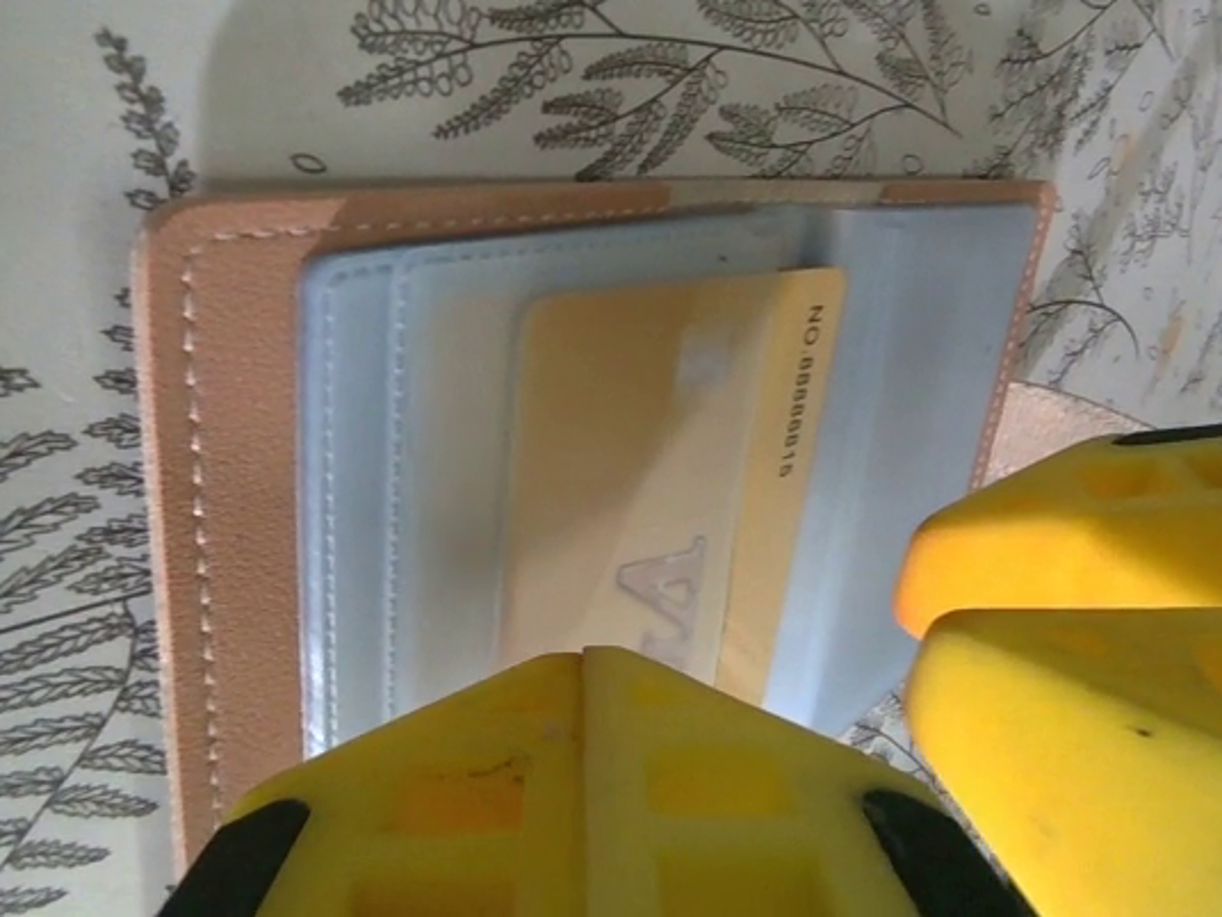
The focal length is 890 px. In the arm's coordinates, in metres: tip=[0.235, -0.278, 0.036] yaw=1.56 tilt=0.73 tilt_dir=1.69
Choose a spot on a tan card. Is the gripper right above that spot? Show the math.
Tan card: at (639, 379)
Where the gripper would land: (504, 634)
Gap right in the picture: about 0.021 m
Gap up in the picture: about 0.026 m
Picture right, in the arm's axes = (cos(yaw), sin(yaw)) = (cos(1.56), sin(1.56)) = (0.011, 1.000)
Picture up, in the arm's axes = (-sin(yaw), cos(yaw)) = (-1.000, 0.011)
Move = gap right * picture right + gap up * picture up = 0.021 * (0.011, 1.000) + 0.026 * (-1.000, 0.011) = (-0.026, 0.021) m
Target = tip + move = (0.235, -0.278) + (-0.026, 0.021) = (0.209, -0.257) m
Length of the move = sqrt((-0.026)^2 + 0.021^2) = 0.033 m
Lined up (within 0.02 m)? 0.033 >= 0.02, so no
